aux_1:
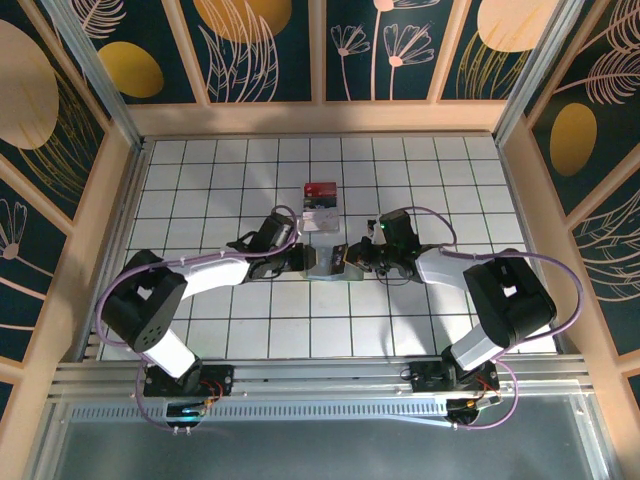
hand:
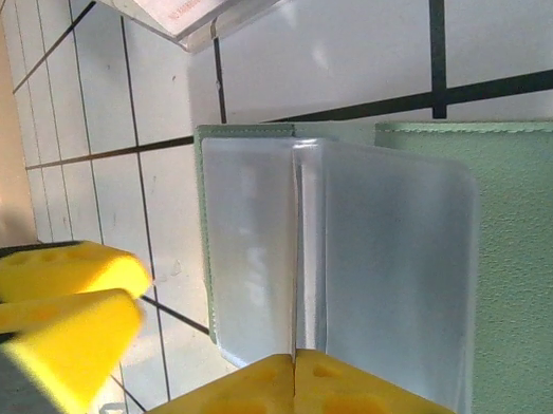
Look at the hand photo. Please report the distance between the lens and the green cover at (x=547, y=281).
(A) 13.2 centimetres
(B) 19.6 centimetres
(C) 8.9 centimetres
C
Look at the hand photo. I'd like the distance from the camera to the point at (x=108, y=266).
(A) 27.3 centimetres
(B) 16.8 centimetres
B
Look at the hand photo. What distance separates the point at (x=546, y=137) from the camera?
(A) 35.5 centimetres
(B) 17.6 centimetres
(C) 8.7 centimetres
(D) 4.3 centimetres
C
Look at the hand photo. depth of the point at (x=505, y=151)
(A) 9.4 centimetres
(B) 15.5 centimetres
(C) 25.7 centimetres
A
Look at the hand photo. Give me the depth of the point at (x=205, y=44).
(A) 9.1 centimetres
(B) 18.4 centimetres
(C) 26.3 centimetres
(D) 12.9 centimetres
B
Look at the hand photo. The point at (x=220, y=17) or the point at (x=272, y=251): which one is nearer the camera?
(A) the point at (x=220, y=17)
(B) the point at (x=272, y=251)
B
